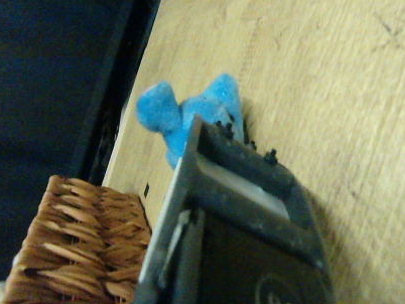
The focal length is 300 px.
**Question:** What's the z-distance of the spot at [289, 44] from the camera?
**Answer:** 13.2 centimeters

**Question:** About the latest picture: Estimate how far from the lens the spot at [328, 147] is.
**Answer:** 9.9 centimeters

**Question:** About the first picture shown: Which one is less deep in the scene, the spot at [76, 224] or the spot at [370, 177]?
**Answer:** the spot at [370, 177]

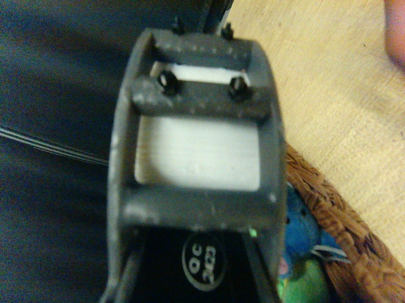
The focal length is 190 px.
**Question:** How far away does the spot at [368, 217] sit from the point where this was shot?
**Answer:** 12.8 centimeters

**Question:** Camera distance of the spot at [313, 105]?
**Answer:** 18.7 centimeters

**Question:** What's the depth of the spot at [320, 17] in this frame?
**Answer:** 19.7 centimeters

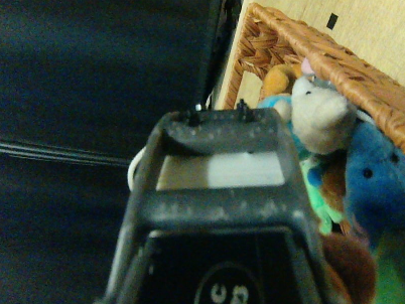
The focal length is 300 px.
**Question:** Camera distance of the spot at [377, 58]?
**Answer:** 18.8 centimeters

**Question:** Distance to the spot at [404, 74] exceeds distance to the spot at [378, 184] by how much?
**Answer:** 6.4 centimeters

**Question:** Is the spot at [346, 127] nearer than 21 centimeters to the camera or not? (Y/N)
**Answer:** Y

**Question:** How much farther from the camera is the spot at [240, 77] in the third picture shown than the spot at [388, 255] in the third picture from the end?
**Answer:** 22.9 centimeters

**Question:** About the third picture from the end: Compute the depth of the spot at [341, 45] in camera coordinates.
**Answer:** 10.3 centimeters

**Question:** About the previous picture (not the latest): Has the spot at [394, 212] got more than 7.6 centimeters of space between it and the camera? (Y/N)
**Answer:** Y

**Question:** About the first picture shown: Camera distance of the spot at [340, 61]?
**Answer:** 10.2 centimeters

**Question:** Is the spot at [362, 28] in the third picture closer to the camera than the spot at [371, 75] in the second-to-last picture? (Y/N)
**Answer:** N

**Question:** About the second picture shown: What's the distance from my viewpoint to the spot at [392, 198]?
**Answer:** 11.8 centimeters

